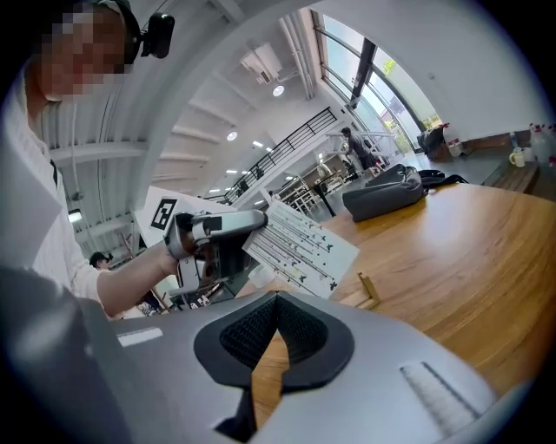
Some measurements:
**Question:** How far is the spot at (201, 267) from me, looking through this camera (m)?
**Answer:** approximately 0.164 m

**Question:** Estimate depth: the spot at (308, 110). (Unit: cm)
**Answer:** approximately 464.1 cm

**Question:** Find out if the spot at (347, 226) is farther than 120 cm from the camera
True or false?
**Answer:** false

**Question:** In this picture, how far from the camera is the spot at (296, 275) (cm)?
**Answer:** approximately 16.0 cm

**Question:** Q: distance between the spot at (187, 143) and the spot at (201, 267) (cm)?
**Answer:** approximately 611.5 cm

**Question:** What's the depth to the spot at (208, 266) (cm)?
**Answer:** approximately 17.9 cm

